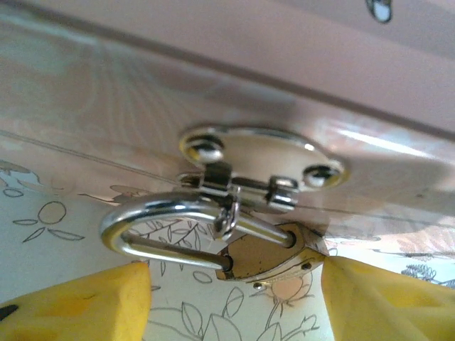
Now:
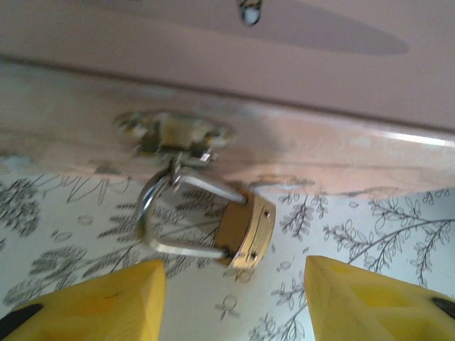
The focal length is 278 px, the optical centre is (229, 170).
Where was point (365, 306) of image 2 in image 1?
on the gripper
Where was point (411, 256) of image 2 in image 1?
out of view
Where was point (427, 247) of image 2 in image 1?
out of view
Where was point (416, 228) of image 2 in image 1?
out of view
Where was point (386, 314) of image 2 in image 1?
on the gripper
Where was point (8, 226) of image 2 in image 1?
out of view
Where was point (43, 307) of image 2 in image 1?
on the gripper
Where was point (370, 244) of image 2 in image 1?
out of view
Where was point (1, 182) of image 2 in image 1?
out of view
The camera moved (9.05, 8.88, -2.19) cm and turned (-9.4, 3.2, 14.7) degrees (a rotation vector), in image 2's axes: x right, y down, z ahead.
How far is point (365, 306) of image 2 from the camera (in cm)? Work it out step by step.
Match in image 1: it moves with the camera, so can't triangulate
Depth by eye ≈ 6.1 cm
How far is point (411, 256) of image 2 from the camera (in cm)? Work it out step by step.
Match in image 1: out of view, so can't triangulate
Depth by eye ≈ 14.7 cm
